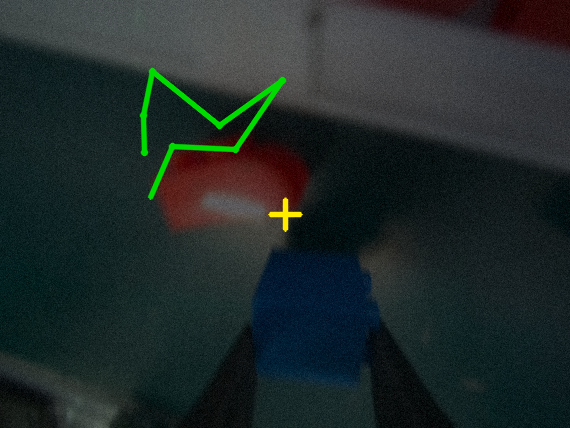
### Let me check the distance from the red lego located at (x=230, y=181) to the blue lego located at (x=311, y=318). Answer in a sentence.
The segment joining the red lego located at (x=230, y=181) and the blue lego located at (x=311, y=318) has a length of 50 mm.

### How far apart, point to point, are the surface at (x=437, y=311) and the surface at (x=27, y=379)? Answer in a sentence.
The direct distance between the surface at (x=437, y=311) and the surface at (x=27, y=379) works out to 304 mm.

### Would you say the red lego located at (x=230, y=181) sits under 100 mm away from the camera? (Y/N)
Y

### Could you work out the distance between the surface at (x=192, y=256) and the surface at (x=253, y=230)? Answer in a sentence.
The distance of the surface at (x=192, y=256) from the surface at (x=253, y=230) is about 40 mm.

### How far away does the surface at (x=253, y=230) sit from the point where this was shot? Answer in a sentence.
The image puts the surface at (x=253, y=230) at a depth of 125 mm.

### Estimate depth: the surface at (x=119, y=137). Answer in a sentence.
Measured from the camera, the surface at (x=119, y=137) is 119 mm away.

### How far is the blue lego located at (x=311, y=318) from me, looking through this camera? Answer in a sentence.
The range from the camera to the blue lego located at (x=311, y=318) is 80 mm.

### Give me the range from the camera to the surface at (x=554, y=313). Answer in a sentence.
The estimated depth of the surface at (x=554, y=313) from the camera is 109 mm.

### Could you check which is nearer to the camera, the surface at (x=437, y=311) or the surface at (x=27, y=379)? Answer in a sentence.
Out of the surface at (x=437, y=311) and the surface at (x=27, y=379), closest to the camera is the surface at (x=437, y=311).

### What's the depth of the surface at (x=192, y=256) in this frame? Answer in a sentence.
The image puts the surface at (x=192, y=256) at a depth of 139 mm.

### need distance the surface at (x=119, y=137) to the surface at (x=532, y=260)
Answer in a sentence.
The distance separating the surface at (x=119, y=137) and the surface at (x=532, y=260) is roughly 199 mm.

